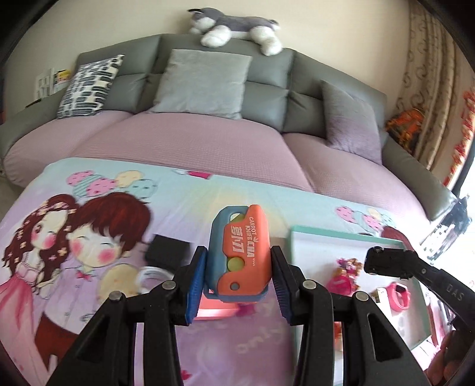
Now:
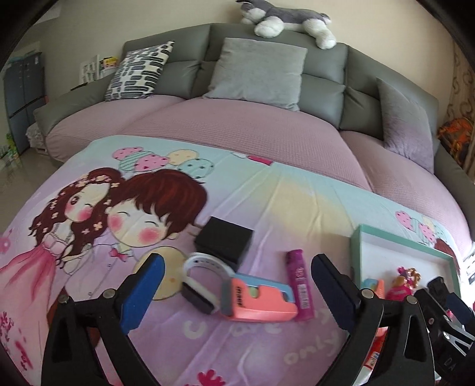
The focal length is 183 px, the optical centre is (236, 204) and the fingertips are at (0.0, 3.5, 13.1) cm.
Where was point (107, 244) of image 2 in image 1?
[72, 267]
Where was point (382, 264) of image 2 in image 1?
[321, 258]
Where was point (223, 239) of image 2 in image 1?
[168, 253]
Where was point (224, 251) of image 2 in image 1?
[169, 263]
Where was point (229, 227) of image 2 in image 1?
[170, 242]
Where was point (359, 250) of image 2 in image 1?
[292, 250]
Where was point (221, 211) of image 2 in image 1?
[165, 227]
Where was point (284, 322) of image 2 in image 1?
[230, 317]
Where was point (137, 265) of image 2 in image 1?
[100, 283]
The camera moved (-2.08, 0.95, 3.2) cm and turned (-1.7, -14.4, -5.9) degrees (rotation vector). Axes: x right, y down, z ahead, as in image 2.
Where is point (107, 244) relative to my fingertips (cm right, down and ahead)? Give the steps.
Match in image 1: (72, 267)
Lens distortion: too large to triangulate
Estimated depth ≈ 17.9 cm
Right of the camera ≈ -15.9 cm
Down from the camera ≈ 4.9 cm
Offset = (right, down, depth) − fingertips = (-15.9, 4.9, 17.9) − (0.0, 3.5, 13.1) = (-15.9, 1.4, 4.8) cm
Between the fingers? no
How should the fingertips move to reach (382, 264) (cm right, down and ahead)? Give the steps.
Match in image 1: (321, 258)
Lens distortion: too large to triangulate
Estimated depth ≈ 18.2 cm
Right of the camera ≈ 20.2 cm
Down from the camera ≈ 8.3 cm
Offset = (right, down, depth) − fingertips = (20.2, 8.3, 18.2) − (0.0, 3.5, 13.1) = (20.2, 4.8, 5.1) cm
Between the fingers? no
